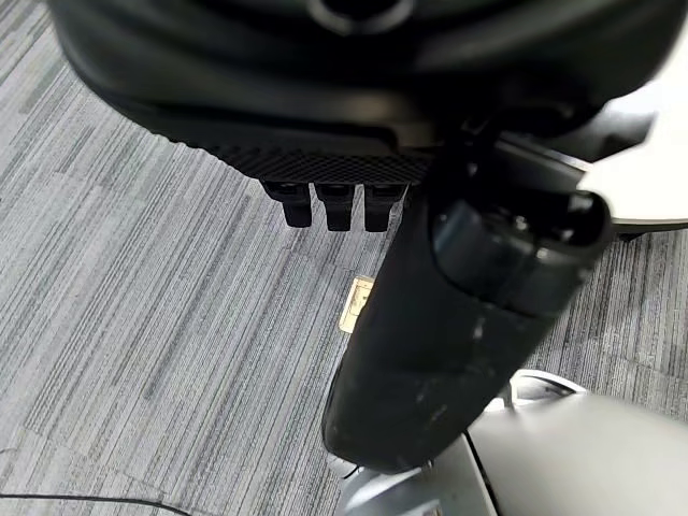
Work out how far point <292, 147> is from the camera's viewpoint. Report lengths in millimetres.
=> It's roughly 65 mm from the lens.
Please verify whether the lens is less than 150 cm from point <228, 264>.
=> yes
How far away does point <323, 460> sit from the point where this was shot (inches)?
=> The camera is 22.9 in from point <323, 460>.
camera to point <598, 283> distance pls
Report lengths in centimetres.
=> 65.6 cm, roughly.
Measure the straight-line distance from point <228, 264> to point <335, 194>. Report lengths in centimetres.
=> Looks like 63.2 cm.
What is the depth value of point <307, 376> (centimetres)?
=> 62.1 cm, roughly.
